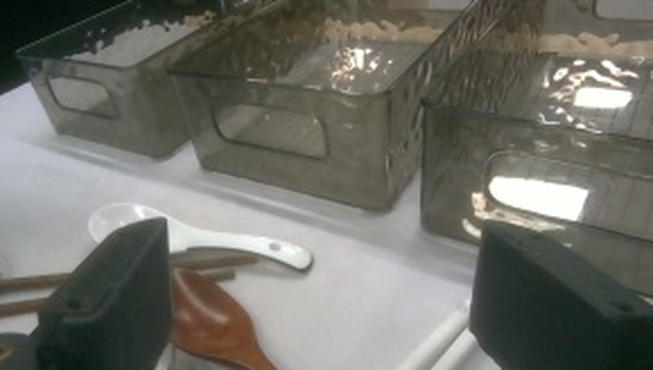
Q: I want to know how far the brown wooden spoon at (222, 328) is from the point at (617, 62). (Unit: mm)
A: 376mm
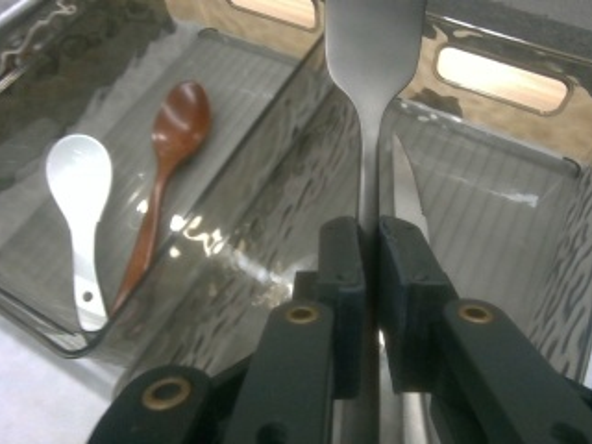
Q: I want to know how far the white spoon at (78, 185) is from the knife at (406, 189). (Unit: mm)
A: 217mm
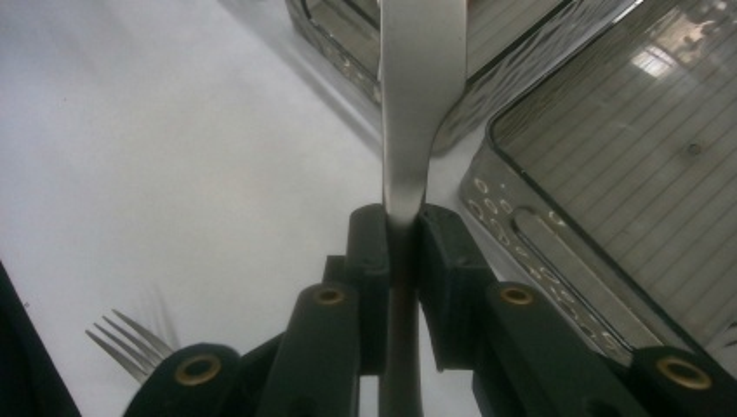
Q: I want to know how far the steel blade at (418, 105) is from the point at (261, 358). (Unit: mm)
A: 57mm
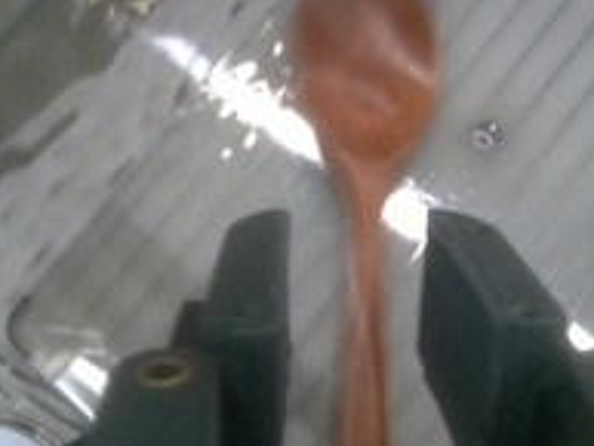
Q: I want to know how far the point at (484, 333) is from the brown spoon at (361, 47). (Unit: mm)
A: 126mm
